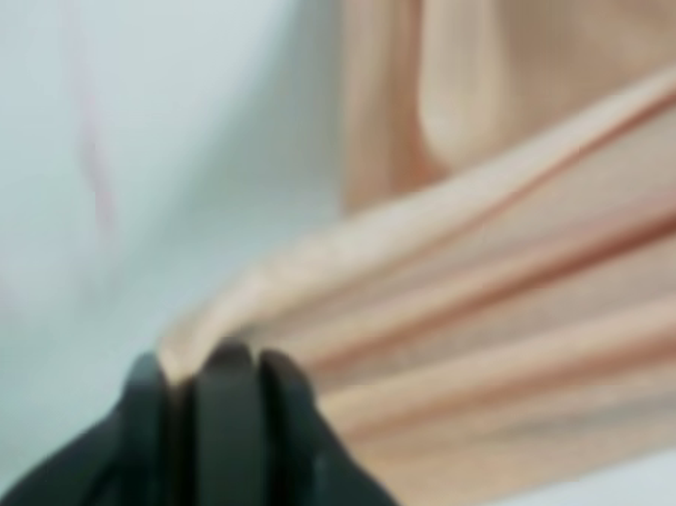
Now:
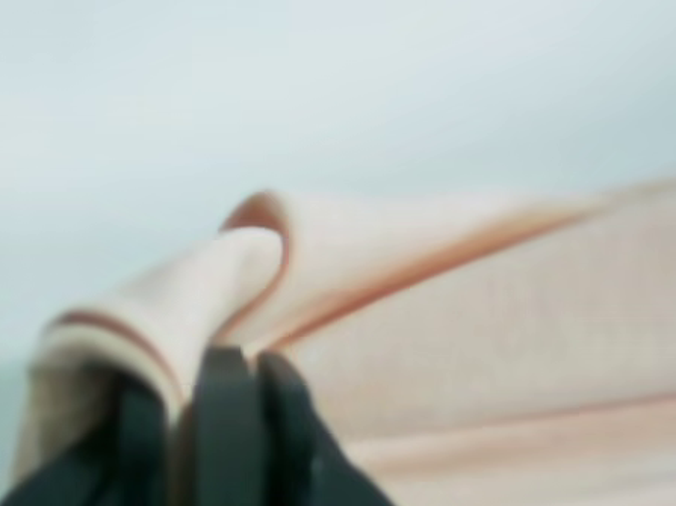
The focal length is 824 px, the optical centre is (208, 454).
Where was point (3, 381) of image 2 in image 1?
out of view
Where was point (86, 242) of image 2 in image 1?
out of view
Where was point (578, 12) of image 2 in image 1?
out of view
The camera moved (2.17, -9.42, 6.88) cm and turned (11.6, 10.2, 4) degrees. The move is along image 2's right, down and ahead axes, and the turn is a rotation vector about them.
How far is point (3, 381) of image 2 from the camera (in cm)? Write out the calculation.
In image 1: out of view, so can't triangulate
Depth by eye: about 27.5 cm
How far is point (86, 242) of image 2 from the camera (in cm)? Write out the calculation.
In image 1: out of view, so can't triangulate
Depth by eye: about 28.1 cm
